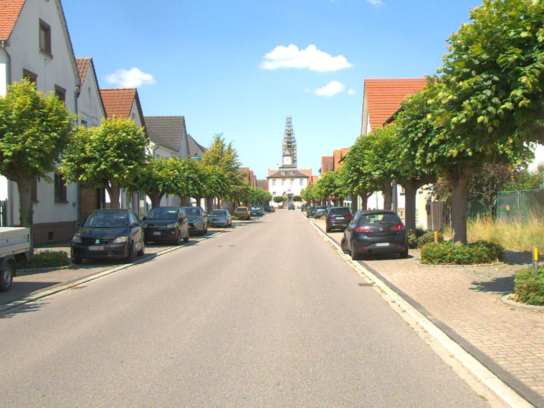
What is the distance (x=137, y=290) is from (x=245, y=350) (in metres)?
6.37

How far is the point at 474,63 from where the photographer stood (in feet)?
31.3

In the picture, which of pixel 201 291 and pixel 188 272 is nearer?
pixel 201 291

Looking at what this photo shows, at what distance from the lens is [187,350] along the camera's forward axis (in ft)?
23.2

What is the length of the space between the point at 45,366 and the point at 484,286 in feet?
27.4

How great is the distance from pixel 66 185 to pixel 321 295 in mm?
17034

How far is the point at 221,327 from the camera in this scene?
8535mm

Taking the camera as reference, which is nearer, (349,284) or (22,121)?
(349,284)

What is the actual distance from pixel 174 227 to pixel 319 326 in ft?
67.8

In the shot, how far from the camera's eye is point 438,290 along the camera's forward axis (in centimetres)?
1175

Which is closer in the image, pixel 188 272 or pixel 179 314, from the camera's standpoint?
pixel 179 314

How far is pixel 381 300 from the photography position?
35.8 ft

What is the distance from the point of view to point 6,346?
7.82m

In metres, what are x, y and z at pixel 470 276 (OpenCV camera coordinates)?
(4.34, 1.50, 13.86)

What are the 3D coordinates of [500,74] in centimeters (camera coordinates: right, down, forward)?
(333, -181, 925)

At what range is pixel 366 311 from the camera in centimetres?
966

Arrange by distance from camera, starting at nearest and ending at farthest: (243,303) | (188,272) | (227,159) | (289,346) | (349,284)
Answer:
(289,346) < (243,303) < (349,284) < (188,272) < (227,159)

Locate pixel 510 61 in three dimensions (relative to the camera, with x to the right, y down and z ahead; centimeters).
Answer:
(343, -195, 909)

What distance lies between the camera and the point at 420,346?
7.32 metres

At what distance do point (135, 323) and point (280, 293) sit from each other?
346 cm

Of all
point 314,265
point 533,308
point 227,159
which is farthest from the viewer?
point 227,159

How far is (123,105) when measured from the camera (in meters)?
42.4

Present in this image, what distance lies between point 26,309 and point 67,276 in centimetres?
527
